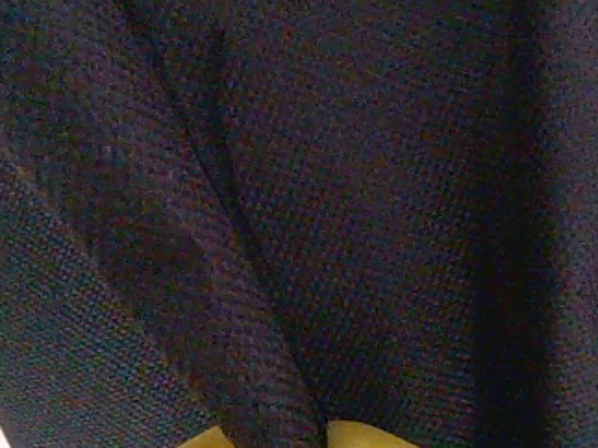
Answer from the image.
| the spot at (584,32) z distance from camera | 9.6 cm |
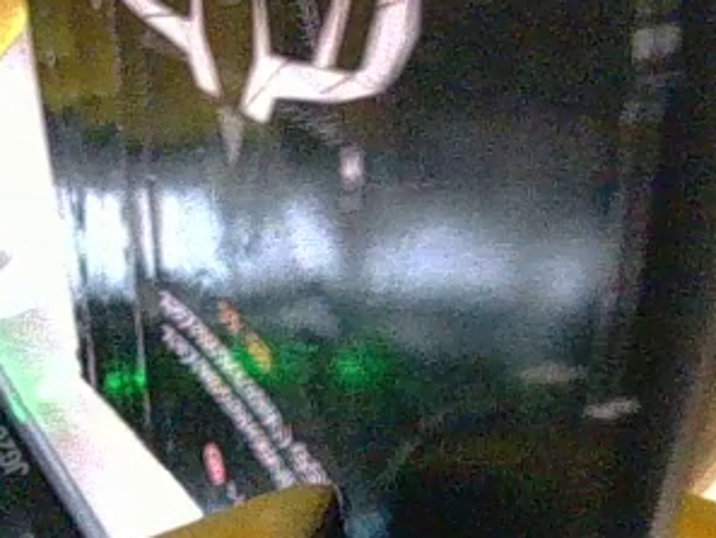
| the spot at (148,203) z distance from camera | 13.4 cm |
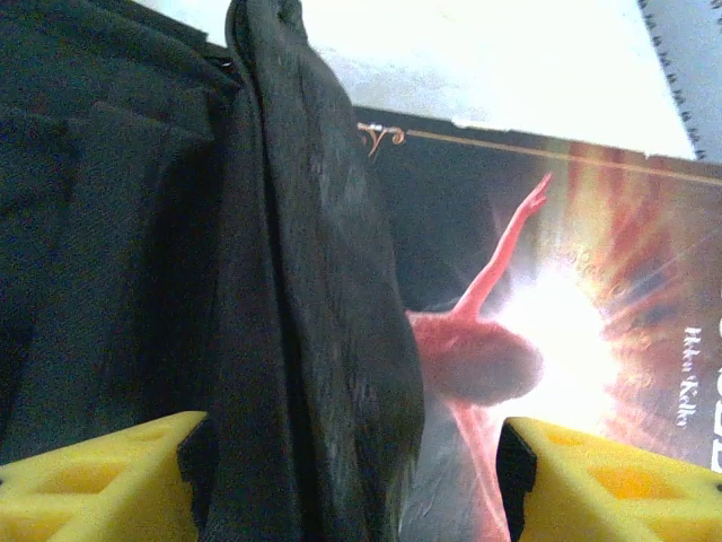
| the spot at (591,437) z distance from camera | 7.9 cm |
